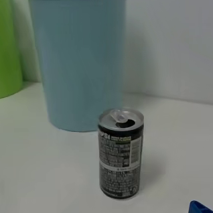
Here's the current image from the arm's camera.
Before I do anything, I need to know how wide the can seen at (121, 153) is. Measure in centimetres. 4.8 cm.
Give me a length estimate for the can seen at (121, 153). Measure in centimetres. 10.9 cm.
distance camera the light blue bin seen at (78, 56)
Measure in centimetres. 40.1 cm.
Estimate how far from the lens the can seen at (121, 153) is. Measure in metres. 0.287 m.
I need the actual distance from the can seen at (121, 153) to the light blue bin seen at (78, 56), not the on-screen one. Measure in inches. 7.5 in.
